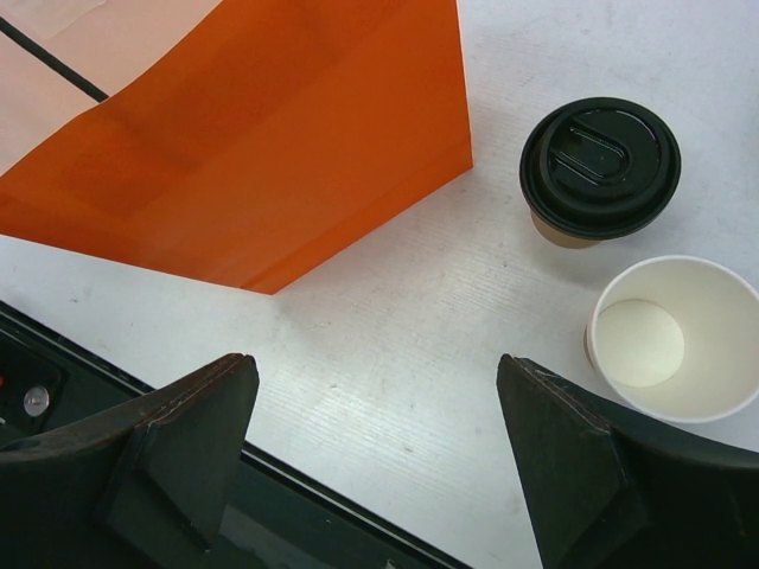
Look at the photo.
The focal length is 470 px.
If the gripper were to line up with the black round plastic lid, would it shift left or right?
Answer:
right
In which lateral direction, left or right, does the orange bag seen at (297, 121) sit relative to the gripper?
Answer:
left
How far from the camera would you say the black round plastic lid is? Roughly is fine.
Answer:
0.27 meters
Still short of the orange bag after the jaws advance 0.08 meters straight ahead?
Answer:
yep
